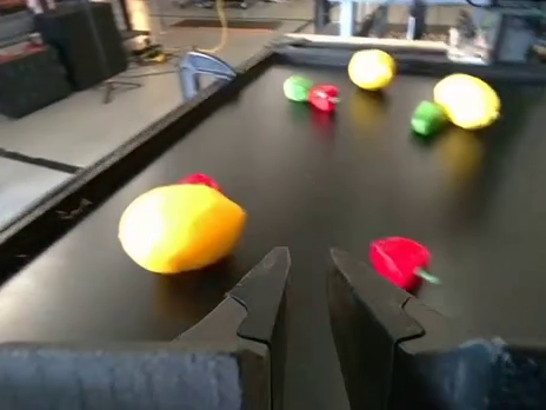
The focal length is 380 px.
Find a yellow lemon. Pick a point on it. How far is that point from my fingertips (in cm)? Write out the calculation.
Where the fingertips would meet: at (312, 268), depth ≈ 11.0 cm
Yellow lemon: at (181, 222), depth ≈ 23.9 cm
Ahead = object depth - fingertip depth = 23.9 - 11.0 = 12.9 cm
Right of the fingertips ≈ -7.0 cm
Down from the fingertips ≈ -0.6 cm
Total distance = √(ahead² + right² + down²) = √(12.9² + (-7.0)² + (-0.6)²) = 14.7 cm
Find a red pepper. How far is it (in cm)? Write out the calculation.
Position in the image: (323, 93)
Opposite edges: (308, 98), (338, 98)
Apparent size = 338 - 308 = 30 px
Real size ≈ 3.7 cm
Depth = focal length · real size / apparent size = 380 · 3.7 / 30 = 46.9 cm
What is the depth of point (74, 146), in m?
2.288
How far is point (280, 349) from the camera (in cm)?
7.1
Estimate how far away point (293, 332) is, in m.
0.223
